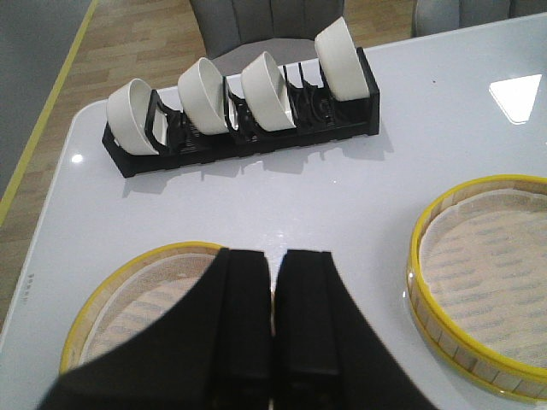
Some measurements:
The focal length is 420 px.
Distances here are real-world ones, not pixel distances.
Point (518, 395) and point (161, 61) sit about 250.0 cm from each other.
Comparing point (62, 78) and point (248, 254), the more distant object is point (62, 78).
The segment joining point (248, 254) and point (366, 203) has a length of 46.1 cm.
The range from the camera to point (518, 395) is 36.8 cm.
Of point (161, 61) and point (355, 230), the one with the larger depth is point (161, 61).
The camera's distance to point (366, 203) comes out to 55.3 cm.
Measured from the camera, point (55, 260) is 57.3 cm away.
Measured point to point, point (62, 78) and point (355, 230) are 263.3 cm apart.
